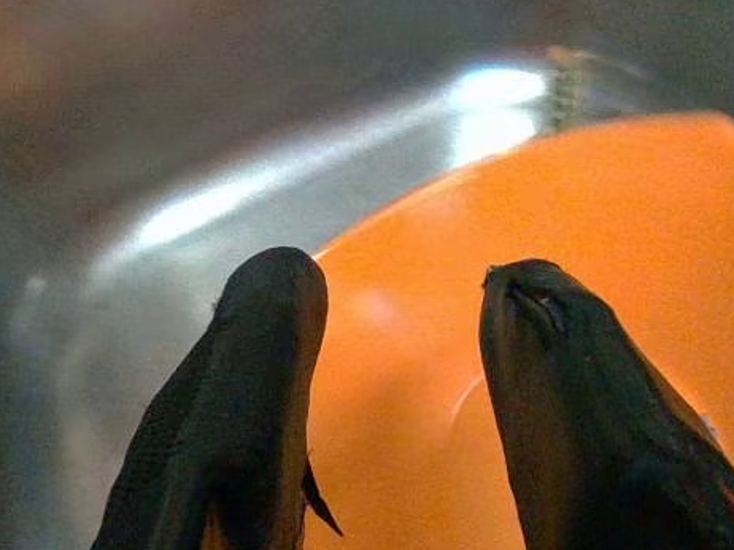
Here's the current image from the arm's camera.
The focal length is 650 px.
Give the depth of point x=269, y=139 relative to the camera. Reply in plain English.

Estimated at 29.3 cm.

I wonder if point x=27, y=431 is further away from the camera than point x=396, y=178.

Nope

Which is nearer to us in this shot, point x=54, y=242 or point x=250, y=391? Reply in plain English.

Point x=250, y=391, it seems.

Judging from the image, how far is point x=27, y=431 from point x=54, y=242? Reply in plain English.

Roughly 7.3 cm in a straight line.

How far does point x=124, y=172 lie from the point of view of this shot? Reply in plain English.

The camera is 26.4 cm from point x=124, y=172.

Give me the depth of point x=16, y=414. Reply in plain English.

It's about 23.0 cm away.

